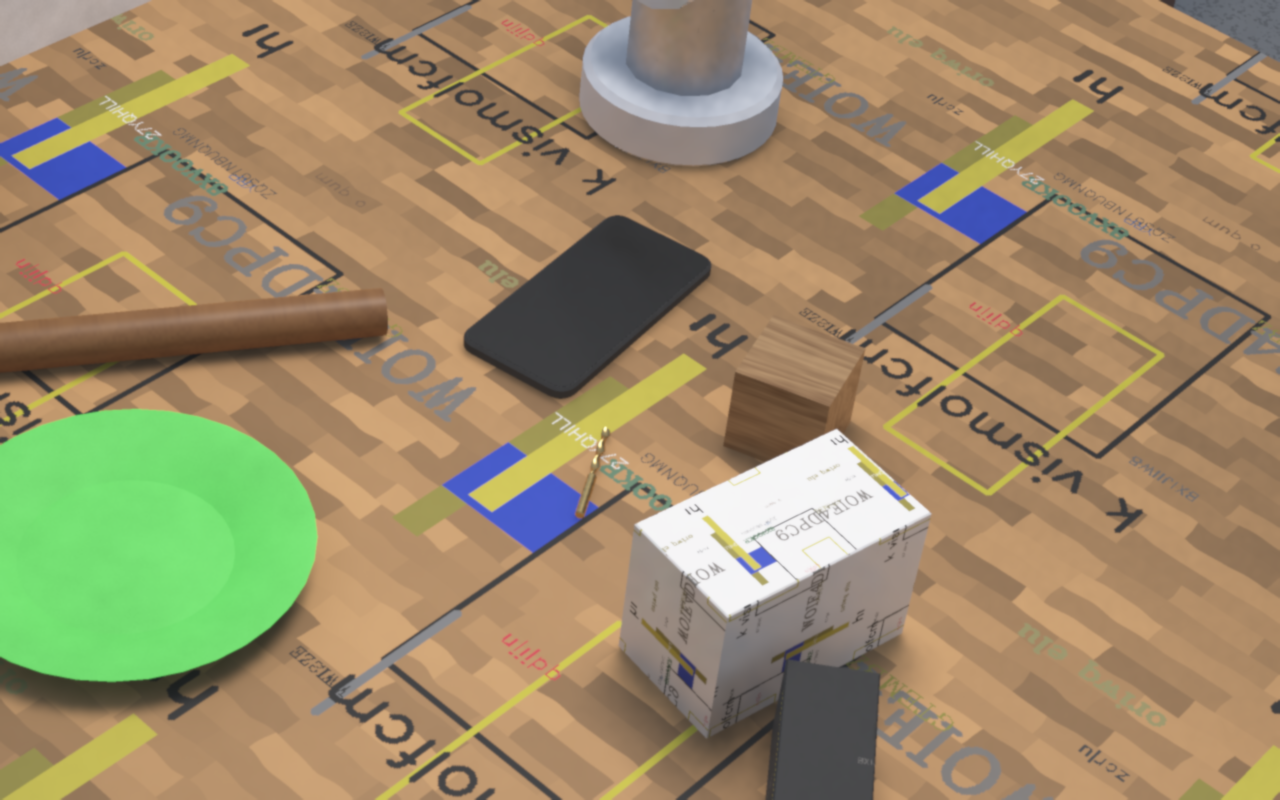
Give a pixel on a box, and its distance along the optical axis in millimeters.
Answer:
[770,578], 1027 millimeters

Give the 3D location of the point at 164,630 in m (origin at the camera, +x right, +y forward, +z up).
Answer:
(-0.215, 1.072, -0.104)

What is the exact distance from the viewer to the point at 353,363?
1227 mm

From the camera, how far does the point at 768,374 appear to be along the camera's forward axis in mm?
1174

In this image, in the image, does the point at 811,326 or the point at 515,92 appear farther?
the point at 515,92

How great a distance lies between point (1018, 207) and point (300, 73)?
43.2 centimetres

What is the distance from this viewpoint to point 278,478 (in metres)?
1.138

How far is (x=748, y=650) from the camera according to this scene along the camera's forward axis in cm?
103.6

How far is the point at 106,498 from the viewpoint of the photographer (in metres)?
1.132

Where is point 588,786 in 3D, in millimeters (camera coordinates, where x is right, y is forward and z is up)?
(-22, 1035, -169)

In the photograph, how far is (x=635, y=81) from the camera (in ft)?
4.530

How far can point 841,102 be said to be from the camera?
1.447 m

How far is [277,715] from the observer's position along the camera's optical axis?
104.8 cm

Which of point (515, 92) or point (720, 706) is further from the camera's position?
point (515, 92)

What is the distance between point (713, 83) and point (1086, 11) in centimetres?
31.5

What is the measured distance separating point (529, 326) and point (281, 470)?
0.568ft

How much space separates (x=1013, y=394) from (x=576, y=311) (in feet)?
0.774

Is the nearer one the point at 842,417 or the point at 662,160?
the point at 842,417
